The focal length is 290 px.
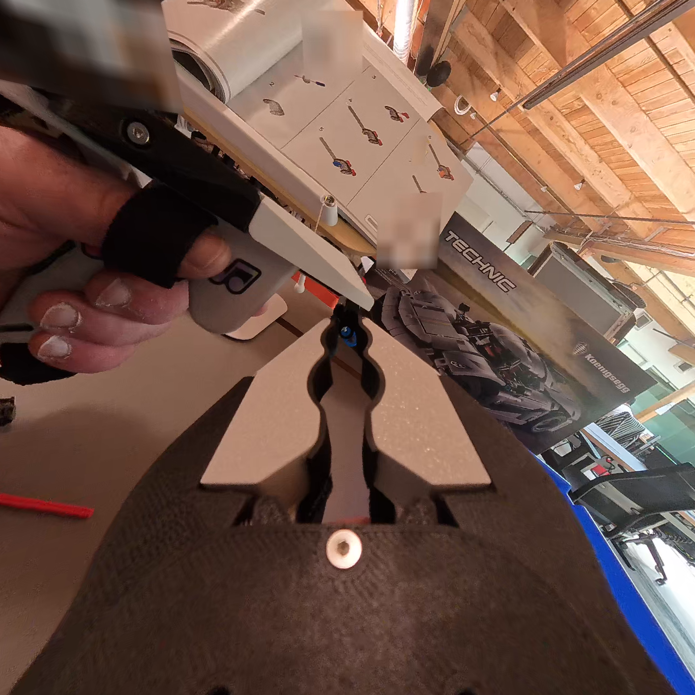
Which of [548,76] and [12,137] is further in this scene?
[548,76]

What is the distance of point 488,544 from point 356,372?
41.0 cm

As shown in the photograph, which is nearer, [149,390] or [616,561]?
[149,390]

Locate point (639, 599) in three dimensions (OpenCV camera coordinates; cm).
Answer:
(26.7, 23.1, 26.7)

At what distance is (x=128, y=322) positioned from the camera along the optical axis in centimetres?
13.2

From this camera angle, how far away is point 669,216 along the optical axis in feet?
14.458

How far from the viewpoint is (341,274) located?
12.6 centimetres

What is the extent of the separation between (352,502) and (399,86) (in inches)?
19.36

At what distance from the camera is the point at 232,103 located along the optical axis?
279mm

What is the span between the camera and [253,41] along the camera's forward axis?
267 mm

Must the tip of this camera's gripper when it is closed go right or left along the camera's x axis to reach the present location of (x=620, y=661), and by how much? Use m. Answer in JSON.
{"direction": "right", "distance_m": 0.038}

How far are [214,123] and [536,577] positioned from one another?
14.29 inches

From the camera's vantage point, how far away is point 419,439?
73 mm

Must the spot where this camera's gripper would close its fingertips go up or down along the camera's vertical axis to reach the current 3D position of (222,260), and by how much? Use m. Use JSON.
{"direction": "up", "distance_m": 0.018}

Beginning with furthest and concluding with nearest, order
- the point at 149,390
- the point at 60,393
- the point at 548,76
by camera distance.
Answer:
1. the point at 548,76
2. the point at 149,390
3. the point at 60,393

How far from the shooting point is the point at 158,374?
0.791ft

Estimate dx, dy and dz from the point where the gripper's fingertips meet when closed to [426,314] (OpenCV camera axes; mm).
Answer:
(122, -36, 298)

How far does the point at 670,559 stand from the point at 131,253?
535.2 cm

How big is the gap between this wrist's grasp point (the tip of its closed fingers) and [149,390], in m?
0.178

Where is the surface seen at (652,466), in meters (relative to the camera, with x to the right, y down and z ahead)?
(3.253, 1.267, 3.106)

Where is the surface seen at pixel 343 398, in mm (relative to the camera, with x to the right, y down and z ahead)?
(-6, 67, 387)

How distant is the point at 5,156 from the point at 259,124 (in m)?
0.260

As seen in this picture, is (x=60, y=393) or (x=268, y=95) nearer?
(x=60, y=393)

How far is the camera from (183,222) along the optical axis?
100mm

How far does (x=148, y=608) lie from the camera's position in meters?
0.043

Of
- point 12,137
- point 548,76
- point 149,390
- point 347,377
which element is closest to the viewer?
point 12,137

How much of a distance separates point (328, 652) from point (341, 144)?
37.7 cm
